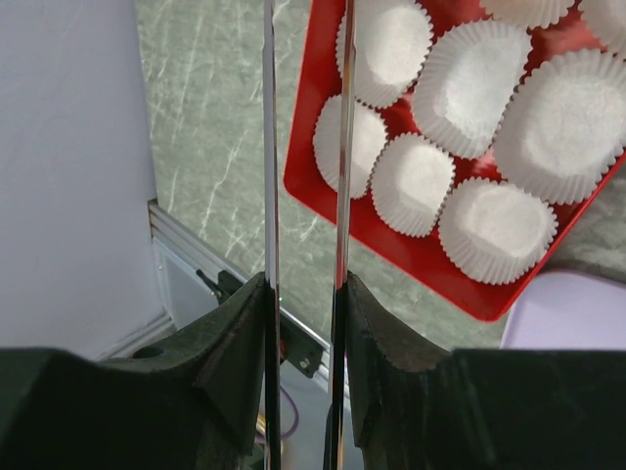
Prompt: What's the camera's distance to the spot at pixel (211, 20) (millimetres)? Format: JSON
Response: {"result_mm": 395}

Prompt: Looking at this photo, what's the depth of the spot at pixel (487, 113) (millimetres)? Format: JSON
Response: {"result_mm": 258}

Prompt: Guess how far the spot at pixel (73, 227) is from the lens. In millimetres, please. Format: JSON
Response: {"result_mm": 569}

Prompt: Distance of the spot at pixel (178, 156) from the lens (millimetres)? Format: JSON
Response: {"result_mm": 542}

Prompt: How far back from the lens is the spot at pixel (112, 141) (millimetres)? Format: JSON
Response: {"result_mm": 551}

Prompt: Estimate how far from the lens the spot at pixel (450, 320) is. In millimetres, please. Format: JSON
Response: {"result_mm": 354}

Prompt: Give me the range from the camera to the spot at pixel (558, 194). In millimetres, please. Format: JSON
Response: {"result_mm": 233}

